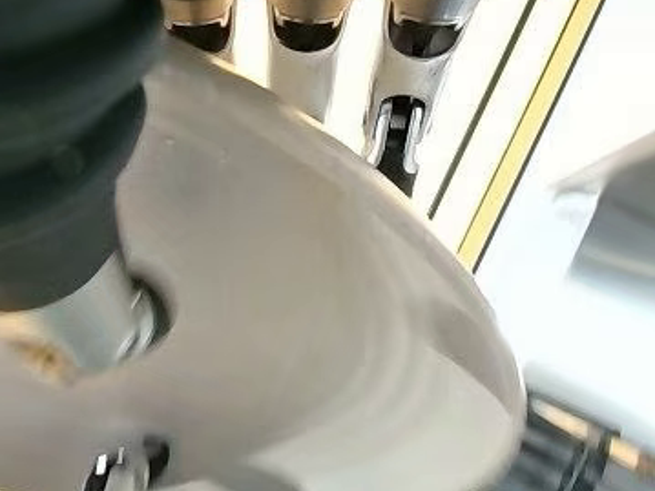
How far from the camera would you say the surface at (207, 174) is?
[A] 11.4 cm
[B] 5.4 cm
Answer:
A
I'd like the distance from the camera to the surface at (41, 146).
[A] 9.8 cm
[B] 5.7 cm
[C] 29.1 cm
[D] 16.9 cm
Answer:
B
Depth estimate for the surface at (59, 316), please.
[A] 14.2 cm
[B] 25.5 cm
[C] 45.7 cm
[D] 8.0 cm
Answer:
D
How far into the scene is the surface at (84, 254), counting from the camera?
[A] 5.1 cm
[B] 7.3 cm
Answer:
B
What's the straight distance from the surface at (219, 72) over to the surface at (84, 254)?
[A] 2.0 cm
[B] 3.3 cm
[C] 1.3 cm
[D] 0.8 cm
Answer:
B
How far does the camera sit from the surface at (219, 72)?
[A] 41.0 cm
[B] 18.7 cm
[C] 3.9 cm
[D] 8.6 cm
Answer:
D
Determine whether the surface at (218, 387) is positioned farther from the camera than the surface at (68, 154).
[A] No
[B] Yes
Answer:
B
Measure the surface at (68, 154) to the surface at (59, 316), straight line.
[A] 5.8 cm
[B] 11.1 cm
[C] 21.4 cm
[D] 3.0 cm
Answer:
D
